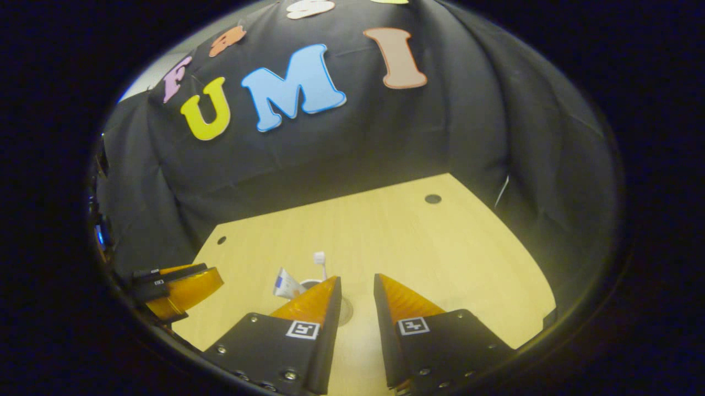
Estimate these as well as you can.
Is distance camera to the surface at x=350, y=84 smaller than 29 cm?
no
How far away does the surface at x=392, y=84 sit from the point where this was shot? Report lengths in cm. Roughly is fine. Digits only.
40
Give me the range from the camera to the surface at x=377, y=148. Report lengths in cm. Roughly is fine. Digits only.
55
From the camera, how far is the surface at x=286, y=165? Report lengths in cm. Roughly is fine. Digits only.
60
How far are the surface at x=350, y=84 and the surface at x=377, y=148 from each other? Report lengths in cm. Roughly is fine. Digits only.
26
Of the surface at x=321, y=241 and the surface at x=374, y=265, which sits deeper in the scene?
surface at x=321, y=241
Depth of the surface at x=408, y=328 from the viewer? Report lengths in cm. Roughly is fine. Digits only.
7
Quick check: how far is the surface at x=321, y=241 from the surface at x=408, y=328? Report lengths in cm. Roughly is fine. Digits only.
44
